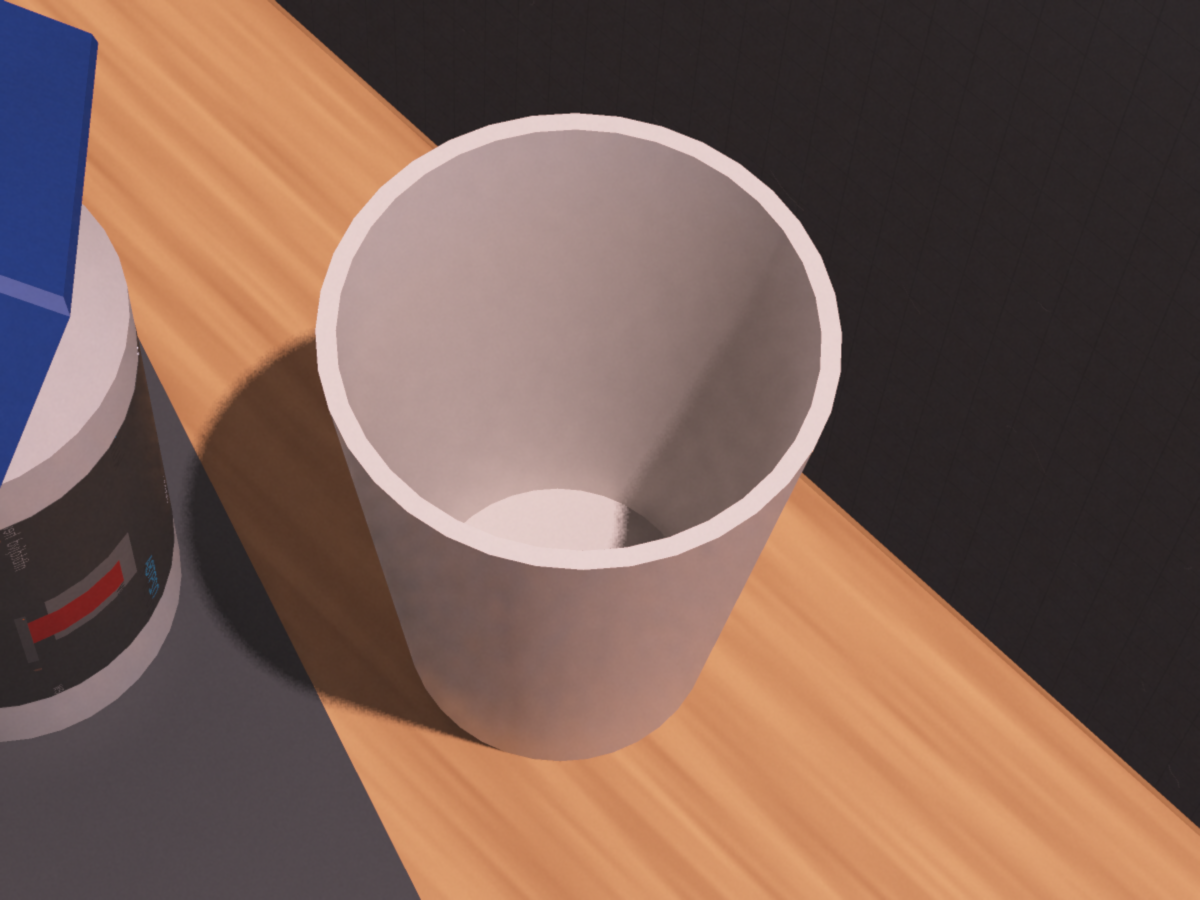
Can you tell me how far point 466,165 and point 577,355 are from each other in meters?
0.06

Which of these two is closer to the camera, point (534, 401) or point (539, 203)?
point (539, 203)

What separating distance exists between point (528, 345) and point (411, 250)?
45 millimetres

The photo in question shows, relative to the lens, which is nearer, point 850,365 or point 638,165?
point 638,165

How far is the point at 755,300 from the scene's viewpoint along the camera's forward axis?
17.90 inches

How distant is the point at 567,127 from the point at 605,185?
0.01 m

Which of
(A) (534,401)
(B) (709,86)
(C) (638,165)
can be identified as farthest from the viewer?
(B) (709,86)

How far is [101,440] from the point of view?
1.435ft

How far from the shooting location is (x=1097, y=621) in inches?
33.62

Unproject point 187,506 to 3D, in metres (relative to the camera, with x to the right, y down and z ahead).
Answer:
(-0.076, 0.010, 0.525)

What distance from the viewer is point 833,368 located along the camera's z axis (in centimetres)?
42.6

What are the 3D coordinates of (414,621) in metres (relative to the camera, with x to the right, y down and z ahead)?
(-0.030, 0.028, 0.469)

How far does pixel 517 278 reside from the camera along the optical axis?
0.47m

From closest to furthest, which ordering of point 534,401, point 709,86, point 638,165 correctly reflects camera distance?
point 638,165, point 534,401, point 709,86

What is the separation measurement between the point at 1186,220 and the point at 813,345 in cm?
27.9

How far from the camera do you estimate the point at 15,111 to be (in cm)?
22.3

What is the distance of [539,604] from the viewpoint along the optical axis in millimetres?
425

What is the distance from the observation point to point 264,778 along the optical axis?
0.50 metres

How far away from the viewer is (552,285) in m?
0.48

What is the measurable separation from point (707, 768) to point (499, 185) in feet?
0.39

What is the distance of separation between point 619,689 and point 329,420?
9.6 centimetres

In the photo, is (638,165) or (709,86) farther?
(709,86)

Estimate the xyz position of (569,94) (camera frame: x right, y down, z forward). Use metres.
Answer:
(-0.010, -0.111, 0.894)
